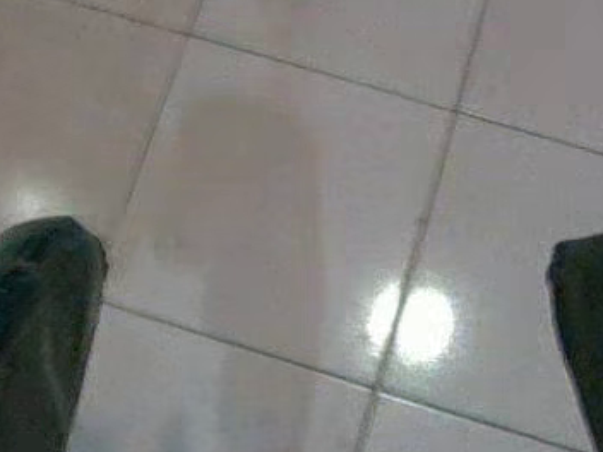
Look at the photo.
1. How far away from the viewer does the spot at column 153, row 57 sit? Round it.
Roughly 72 centimetres from the viewpoint.
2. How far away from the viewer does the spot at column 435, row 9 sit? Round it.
Roughly 74 centimetres from the viewpoint.
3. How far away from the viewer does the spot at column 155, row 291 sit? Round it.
Roughly 67 centimetres from the viewpoint.
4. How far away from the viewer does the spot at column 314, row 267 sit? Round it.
Roughly 68 centimetres from the viewpoint.
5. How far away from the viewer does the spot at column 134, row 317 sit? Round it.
Roughly 66 centimetres from the viewpoint.
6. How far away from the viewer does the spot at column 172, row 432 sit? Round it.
Roughly 64 centimetres from the viewpoint.
